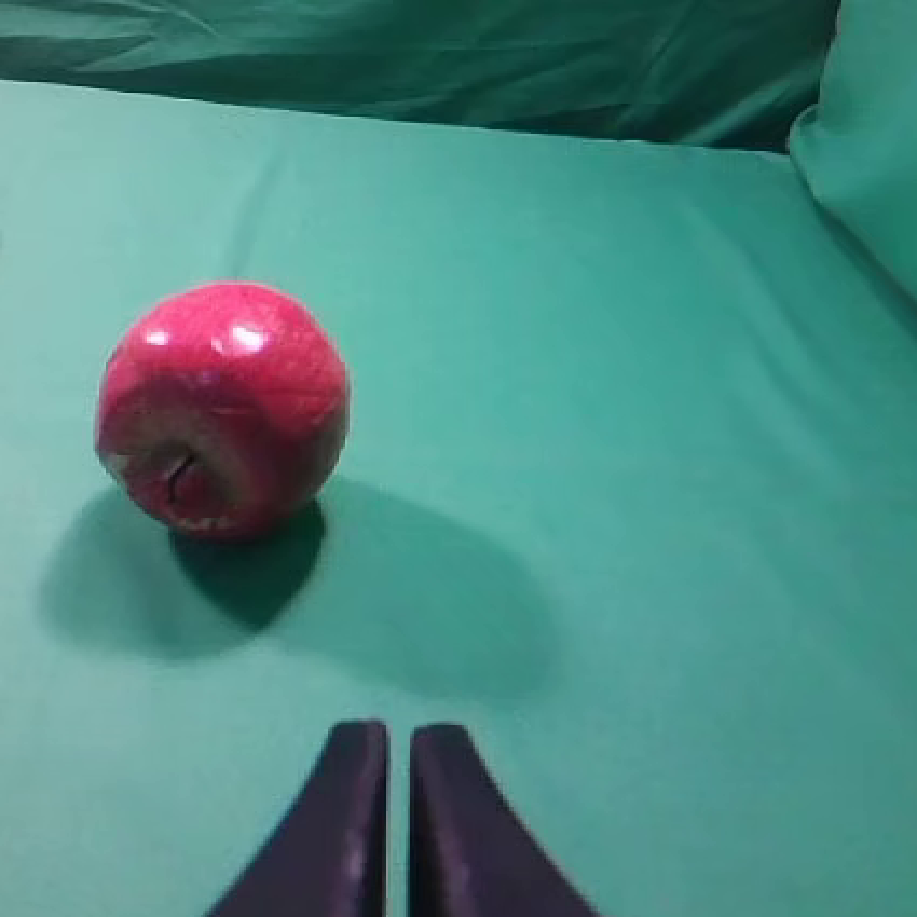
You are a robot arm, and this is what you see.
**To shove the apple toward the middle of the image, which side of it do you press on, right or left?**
Left

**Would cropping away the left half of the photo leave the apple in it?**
No

